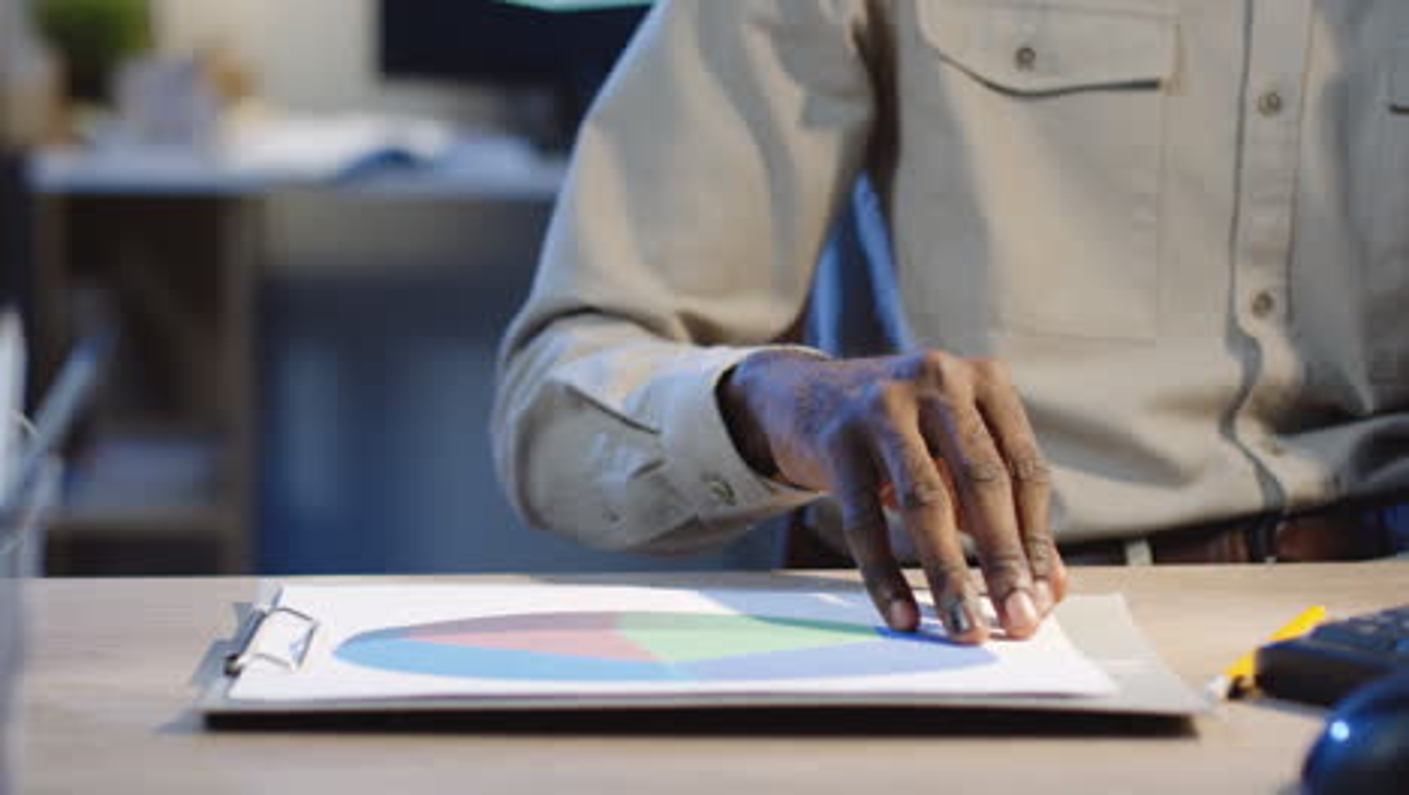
Q: the depth at the white paper document @ x=627, y=645? Reply in plain English.
A: The white paper document @ x=627, y=645 sits about 1.01 m away.
Q: Tell me the distance between the camera and the yellow pen @ x=1250, y=660. Reply in plain English.
A: 1.00 m or so.
Q: Need to know the nearer one: the point at x=937, y=456 or the point at x=892, y=314. Reply in plain English.
A: The point at x=937, y=456 is closer.
Q: How far from the camera would you say the point at x=913, y=1 is? Reply in plain English.
A: Roughly 1.41 m from the viewpoint.
Q: Is distance camera to the point at x=1220, y=127 smaller than 0.7 m?
A: Nope.
